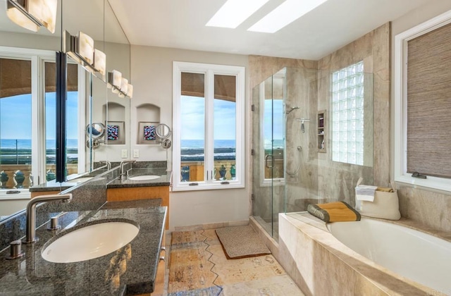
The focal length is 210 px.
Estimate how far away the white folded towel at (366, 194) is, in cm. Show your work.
Endpoints: (355, 188), (377, 188)
Actual span ≈ 22.8 cm
Span in pixels = 377 - 355 = 22 px
Distance = focal length · actual span / span in pixels = 210 · 22.8 / 22 = 217.6 cm
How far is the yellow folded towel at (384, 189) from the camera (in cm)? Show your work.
Endpoints: (376, 189), (393, 190)
Actual span ≈ 17.4 cm
Span in pixels = √((393 - 376)² + (190 - 189)²) = 17 px
Distance = focal length · actual span / span in pixels = 210 · 17.4 / 17 = 214.9 cm
